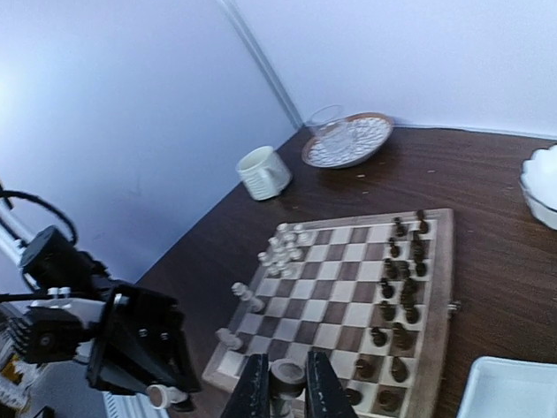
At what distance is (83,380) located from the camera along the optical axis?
494 mm

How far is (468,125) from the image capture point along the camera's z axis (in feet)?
1.630

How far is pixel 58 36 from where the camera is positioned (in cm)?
50.7

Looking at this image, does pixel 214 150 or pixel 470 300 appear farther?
pixel 214 150

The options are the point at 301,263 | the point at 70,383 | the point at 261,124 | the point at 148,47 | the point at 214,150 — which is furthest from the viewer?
the point at 261,124

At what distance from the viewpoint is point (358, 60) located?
0.603 metres

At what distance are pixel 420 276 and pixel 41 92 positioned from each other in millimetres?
838

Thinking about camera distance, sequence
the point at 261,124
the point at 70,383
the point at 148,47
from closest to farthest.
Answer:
the point at 70,383
the point at 148,47
the point at 261,124

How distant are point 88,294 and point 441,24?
638 mm

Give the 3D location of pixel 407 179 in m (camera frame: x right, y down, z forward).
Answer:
(0.219, -0.050, 0.479)

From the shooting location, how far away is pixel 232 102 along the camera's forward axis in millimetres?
821

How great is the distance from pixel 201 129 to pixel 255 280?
50.1 centimetres

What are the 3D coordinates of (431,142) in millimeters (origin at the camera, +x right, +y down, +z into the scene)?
(295, -128, 520)

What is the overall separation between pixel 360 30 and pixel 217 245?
1.815 feet

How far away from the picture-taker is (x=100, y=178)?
65.9 centimetres

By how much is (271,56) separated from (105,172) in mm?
564

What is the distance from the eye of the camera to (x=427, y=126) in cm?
57.0

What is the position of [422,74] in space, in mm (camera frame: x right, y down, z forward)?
(285, -267, 508)

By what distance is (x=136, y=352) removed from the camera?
0.178 m

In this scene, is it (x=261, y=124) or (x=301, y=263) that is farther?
(x=261, y=124)

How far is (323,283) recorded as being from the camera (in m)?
0.379

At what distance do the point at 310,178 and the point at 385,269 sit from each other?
34.8 centimetres

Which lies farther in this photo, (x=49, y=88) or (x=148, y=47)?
(x=148, y=47)
